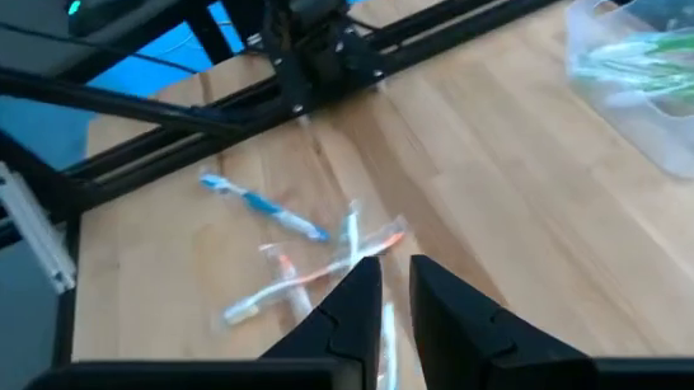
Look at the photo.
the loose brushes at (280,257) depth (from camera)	41.3cm
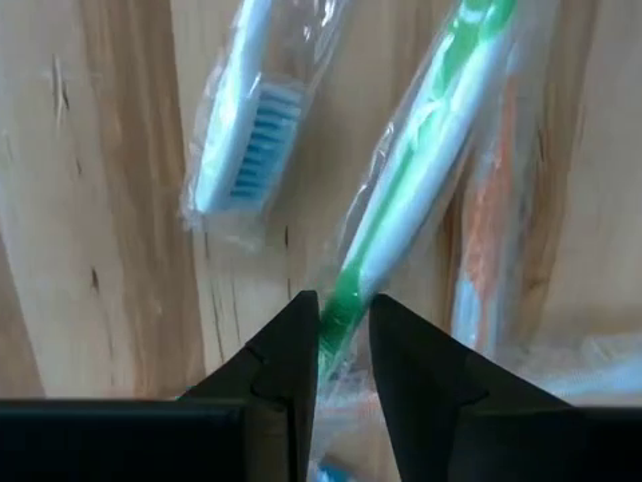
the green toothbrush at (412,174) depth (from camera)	9.6cm
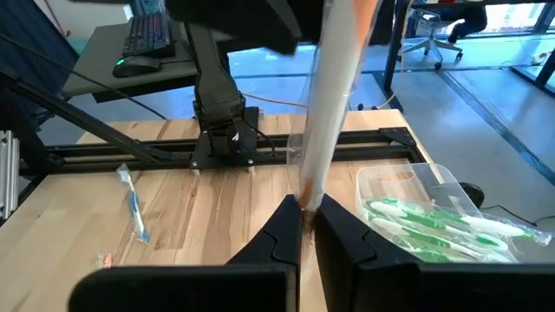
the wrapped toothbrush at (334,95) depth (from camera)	6.8cm
